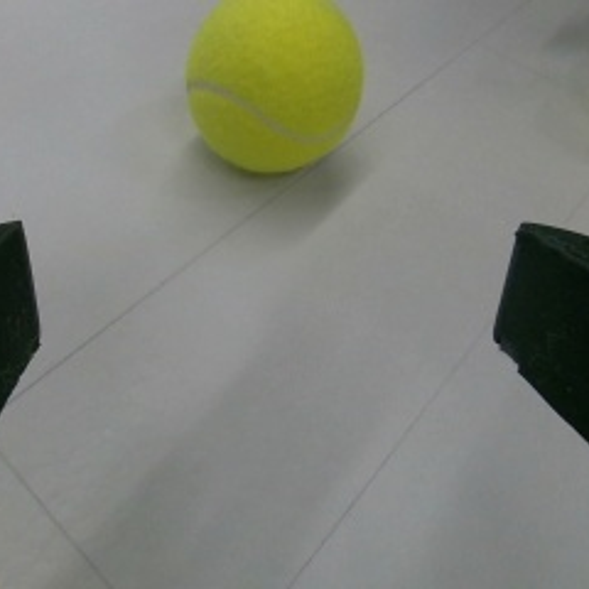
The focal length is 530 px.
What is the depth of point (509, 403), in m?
0.170
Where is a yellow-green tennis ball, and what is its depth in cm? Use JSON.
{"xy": [273, 65], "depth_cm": 17.1}
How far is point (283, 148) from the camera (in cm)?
18.9
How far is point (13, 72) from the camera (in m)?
0.250
